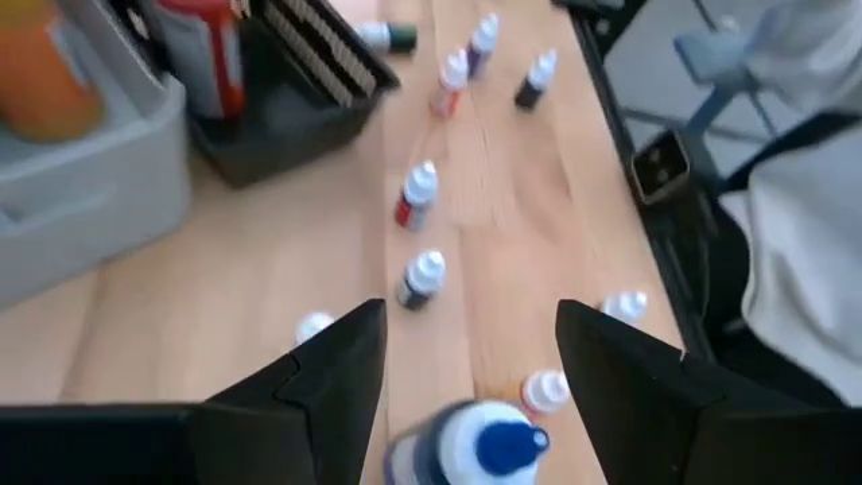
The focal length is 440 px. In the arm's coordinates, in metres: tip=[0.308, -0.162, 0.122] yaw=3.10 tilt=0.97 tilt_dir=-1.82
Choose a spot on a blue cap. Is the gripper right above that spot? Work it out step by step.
Blue cap: at (480, 451)
Spot straight below the gripper: (380, 427)
Error right in the image ~ 0.012 m
Error up in the image ~ -0.025 m
Image right, in the arm's axes = (cos(yaw), sin(yaw)) = (cos(3.10), sin(3.10)) = (-0.999, 0.042)
Image up, in the arm's axes = (-sin(yaw), cos(yaw)) = (-0.042, -0.999)
Move = error right * image right + error up * image up = 0.012 * (-0.999, 0.042) + (-0.025) * (-0.042, -0.999) = (-0.011, 0.025) m
Goal = tip + move = (0.308, -0.162) + (-0.011, 0.025) = (0.297, -0.137) m
Length of the move = sqrt((-0.011)**2 + 0.025**2) = 0.027 m
Lined up (within 0.02 m)? 0.027 >= 0.02, so no
